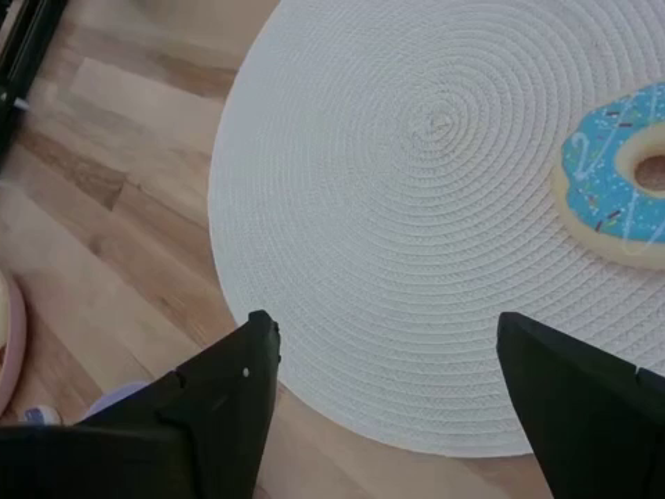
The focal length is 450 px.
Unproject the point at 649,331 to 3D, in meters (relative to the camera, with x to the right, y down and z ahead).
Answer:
(0.136, 0.035, 0.188)

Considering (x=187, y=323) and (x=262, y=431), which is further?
(x=187, y=323)

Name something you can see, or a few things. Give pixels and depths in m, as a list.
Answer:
- white woven plate (428,167): 0.262 m

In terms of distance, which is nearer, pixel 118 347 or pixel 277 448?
pixel 277 448

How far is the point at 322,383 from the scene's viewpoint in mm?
271

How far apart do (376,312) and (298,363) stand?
6.2 cm

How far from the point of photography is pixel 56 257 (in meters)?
0.474

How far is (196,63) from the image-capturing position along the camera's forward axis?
0.411 metres

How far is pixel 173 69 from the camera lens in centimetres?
42.8

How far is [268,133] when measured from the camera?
34.0cm

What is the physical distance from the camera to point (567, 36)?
9.18 inches

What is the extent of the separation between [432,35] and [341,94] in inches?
2.74

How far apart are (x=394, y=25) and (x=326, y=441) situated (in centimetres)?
26.5

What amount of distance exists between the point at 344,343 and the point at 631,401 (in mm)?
211

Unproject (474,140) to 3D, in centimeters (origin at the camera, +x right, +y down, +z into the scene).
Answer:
(7.9, -6.1, 25.0)

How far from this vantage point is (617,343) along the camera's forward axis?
0.194 metres

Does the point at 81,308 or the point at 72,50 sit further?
the point at 72,50

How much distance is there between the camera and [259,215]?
12.88 inches
